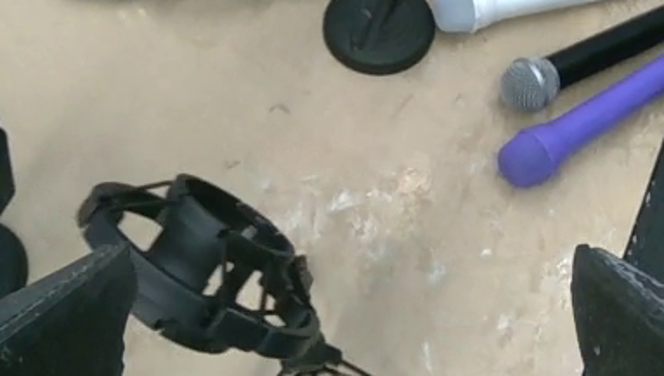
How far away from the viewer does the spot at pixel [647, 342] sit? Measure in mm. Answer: ~103 mm
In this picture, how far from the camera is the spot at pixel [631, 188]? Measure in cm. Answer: ~65.6 cm
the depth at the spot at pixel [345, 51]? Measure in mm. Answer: ~706 mm
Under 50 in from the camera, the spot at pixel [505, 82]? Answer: yes
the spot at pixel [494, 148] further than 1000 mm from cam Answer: no
